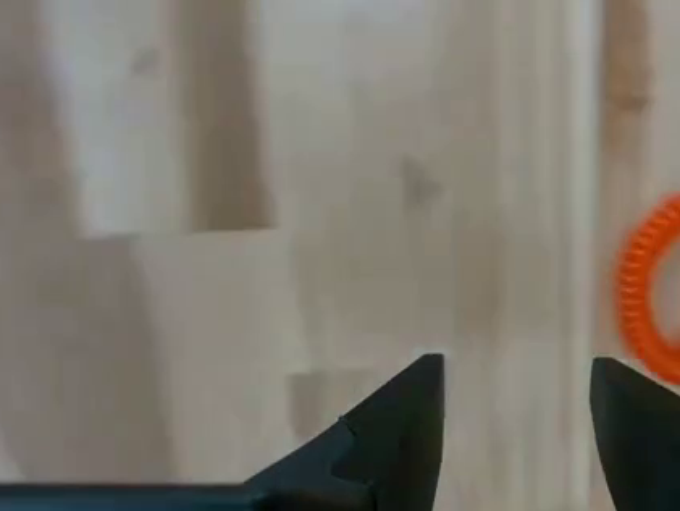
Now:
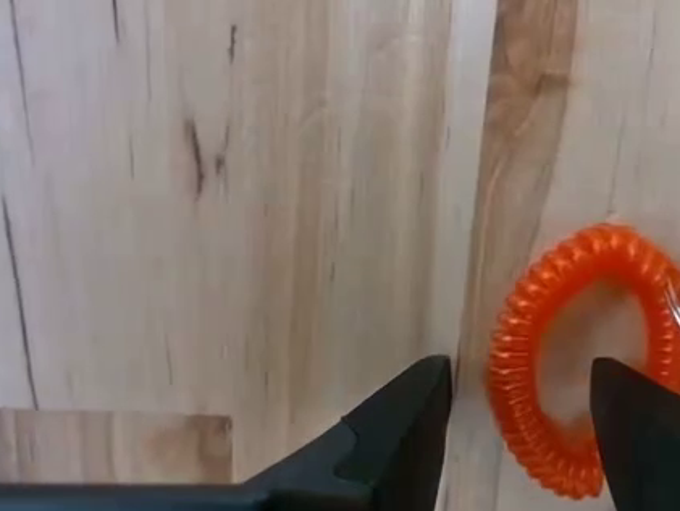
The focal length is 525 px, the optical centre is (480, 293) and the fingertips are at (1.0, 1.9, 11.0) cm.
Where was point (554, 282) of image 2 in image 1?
[655, 235]
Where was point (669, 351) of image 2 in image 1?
out of view
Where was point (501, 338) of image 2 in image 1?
[622, 278]
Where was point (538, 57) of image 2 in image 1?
[625, 85]
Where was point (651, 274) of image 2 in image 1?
out of view
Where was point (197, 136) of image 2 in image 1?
[412, 167]
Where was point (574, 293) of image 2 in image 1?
[669, 240]
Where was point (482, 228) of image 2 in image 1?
[600, 205]
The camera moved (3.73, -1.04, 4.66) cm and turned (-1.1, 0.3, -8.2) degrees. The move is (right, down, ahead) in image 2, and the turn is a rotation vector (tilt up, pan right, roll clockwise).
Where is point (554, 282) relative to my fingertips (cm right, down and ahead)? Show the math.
Match in image 1: (655, 235)
Lens distortion: small
Corrected for the turn = (655, 235) rotated by (1.1, -0.3, 8.2) degrees = (659, 250)
Shift in x = 659 - 554 = 105 px
Pixels from centre = 659 - 480 = 179 px
Depth = (focal length · move right - pixels from centre · move ahead) / shift = (525 · 3.73 - 179 · 4.66) / 105 = (1958.25 - 834.14) / 105 = 1124.11 / 105 = 10.7 cm
Right of the camera = (x - centre x) · depth / focal length = (554 - 480) · 10.7 / 525 = 1.5 cm
Down from the camera = (y - centre y) · depth / focal length = (282 - 293) · 10.7 / 525 = -0.2 cm
Offset = (right, down, depth) - fingertips = (1.5, -0.2, 10.7) - (1.0, 1.9, 11.0) = (0.5, -2.1, -0.3) cm
Would closing now pinch that exact spot? no
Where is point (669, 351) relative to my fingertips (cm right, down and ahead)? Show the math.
Match in image 1: out of view, so can't triangulate
Estimated depth ≈ 10.7 cm
Right of the camera = (x - centre x) · depth / focal length = (669 - 480) · 10.7 / 525 = 3.9 cm
Down from the camera = (y - centre y) · depth / focal length = (351 - 293) · 10.7 / 525 = 1.2 cm
Offset = (right, down, depth) - fingertips = (3.9, 1.2, 10.7) - (1.0, 1.9, 11.0) = (2.9, -0.7, -0.3) cm
Would closing now pinch that exact spot? maybe
